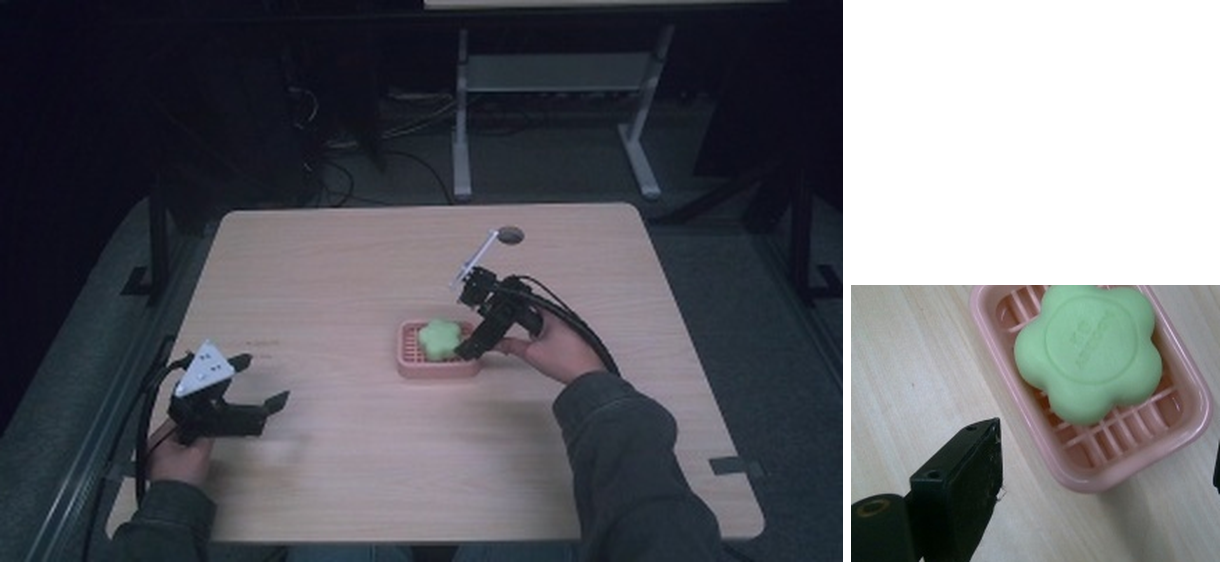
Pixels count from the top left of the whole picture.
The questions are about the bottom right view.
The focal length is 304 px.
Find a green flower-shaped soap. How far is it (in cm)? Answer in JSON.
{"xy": [1088, 345], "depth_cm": 12.6}
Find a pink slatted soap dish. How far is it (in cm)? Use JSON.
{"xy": [1187, 415], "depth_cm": 14.7}
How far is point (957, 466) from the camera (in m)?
0.069
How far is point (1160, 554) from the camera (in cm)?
16.5
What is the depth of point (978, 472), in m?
0.078
